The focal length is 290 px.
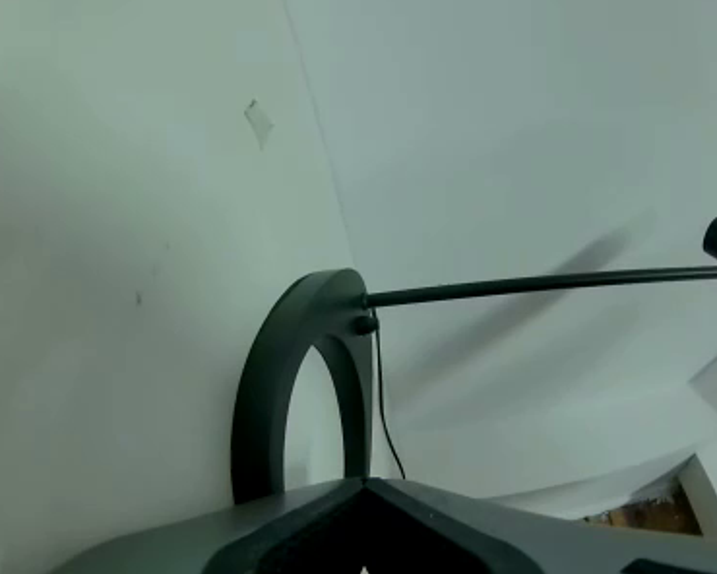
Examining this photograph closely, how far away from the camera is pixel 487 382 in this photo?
42.1 centimetres

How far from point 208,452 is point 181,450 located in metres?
0.011

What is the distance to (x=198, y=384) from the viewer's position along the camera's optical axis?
0.076m

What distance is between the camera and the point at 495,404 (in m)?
0.444

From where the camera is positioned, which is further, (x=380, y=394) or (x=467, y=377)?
(x=467, y=377)

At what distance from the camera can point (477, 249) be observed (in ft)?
1.052

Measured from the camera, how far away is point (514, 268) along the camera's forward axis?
0.327 metres

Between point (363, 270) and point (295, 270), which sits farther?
point (363, 270)

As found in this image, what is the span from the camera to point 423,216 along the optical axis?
12.13 inches

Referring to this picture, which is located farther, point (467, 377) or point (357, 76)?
point (467, 377)

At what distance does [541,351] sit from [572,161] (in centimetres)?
26.4

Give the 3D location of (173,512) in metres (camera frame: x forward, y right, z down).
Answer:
(0.053, -0.048, 0.055)

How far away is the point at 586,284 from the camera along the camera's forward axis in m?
0.177

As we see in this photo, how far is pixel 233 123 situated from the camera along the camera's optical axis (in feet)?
0.395

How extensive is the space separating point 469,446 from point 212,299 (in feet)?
1.653

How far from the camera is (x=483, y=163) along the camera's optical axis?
0.276 metres

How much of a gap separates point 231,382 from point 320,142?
0.811 feet

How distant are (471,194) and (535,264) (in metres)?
0.119

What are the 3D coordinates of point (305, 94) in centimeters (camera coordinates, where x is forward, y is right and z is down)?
(24.2, -4.6, -17.3)

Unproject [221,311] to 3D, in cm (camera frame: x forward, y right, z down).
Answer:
(9.4, -4.7, 0.7)

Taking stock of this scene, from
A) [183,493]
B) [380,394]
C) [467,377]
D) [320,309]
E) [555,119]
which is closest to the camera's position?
[183,493]

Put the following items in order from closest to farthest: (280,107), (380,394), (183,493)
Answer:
(183,493) < (280,107) < (380,394)
